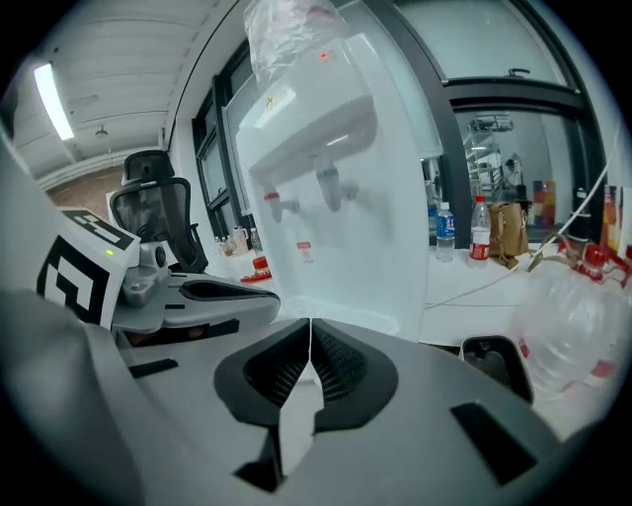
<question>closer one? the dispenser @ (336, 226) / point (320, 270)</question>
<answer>the dispenser @ (336, 226)</answer>
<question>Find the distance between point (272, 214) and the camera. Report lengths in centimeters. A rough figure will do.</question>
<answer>23 cm</answer>
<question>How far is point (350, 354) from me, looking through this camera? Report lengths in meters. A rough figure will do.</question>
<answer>0.07 m</answer>
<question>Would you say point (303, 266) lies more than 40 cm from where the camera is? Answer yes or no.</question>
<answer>no</answer>
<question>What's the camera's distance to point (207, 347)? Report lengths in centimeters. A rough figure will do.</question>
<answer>6 cm</answer>
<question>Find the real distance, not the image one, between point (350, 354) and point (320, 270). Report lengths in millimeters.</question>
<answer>205 mm</answer>
